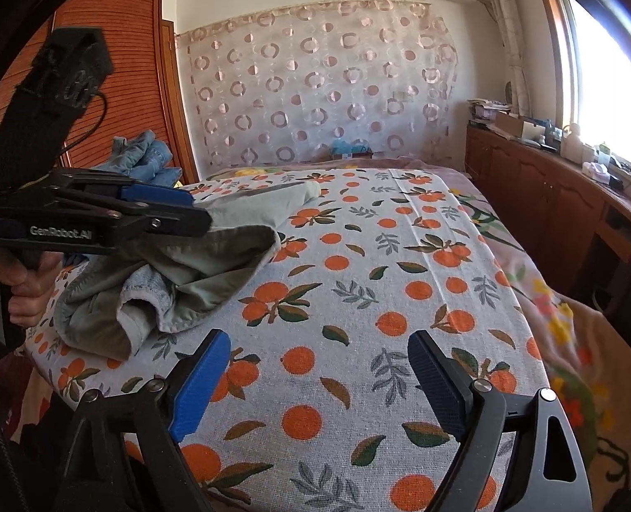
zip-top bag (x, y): Not in view
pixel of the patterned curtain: 312,90
